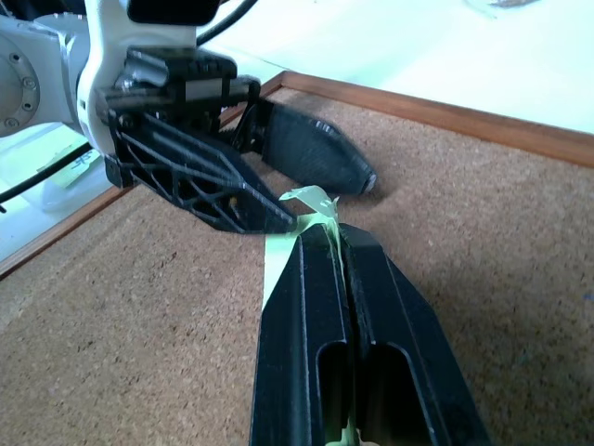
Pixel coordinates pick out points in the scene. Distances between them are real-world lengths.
So how far is pixel (x=316, y=177) from pixel (x=250, y=368)?
Around 8.2 cm.
So how far is pixel (x=252, y=177) from pixel (x=478, y=322)?
Around 8.6 cm.
So how far is pixel (x=285, y=130) from pixel (x=343, y=20)?
Around 28.5 cm.
Quick one: depth of pixel (x=343, y=20)?
Around 38.6 cm.
